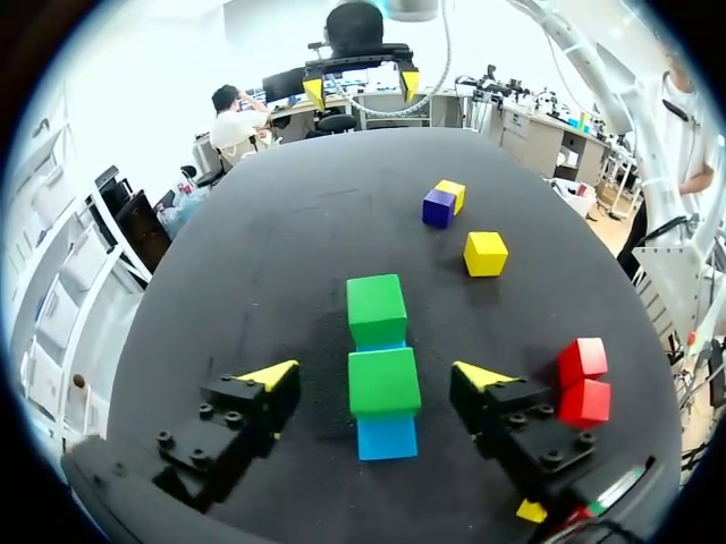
Set the gripper width for the purple cube at pixel <439, 203>: how wide is it?
A. 2.3 centimeters
B. 1.5 centimeters
C. 3.4 centimeters
C. 3.4 centimeters
Camera-wise, the green cube at pixel <381, 376> or the purple cube at pixel <439, 203>, which is closer?
A. the purple cube
B. the green cube
B. the green cube
Which object has the greater depth, the blue cube at pixel <383, 436> or the yellow cube at pixel <484, 249>?
A. the blue cube
B. the yellow cube
B. the yellow cube
